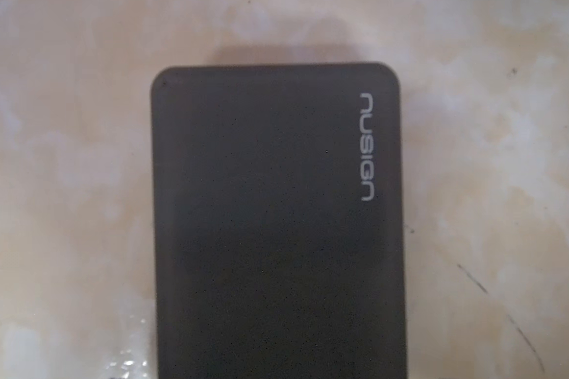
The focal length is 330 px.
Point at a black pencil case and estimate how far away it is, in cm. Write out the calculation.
Position in the image: (278, 254)
Edges: (156, 290), (404, 286)
Size in pixels = √((404 - 156)² + (290 - 286)²) = 248 px
Physical size ≈ 6.7 cm
Depth = focal length · physical size / size in pixels = 330 · 6.7 / 248 = 8.9 cm
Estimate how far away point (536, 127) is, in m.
0.117
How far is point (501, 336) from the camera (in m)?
0.117
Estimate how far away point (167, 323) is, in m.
0.089
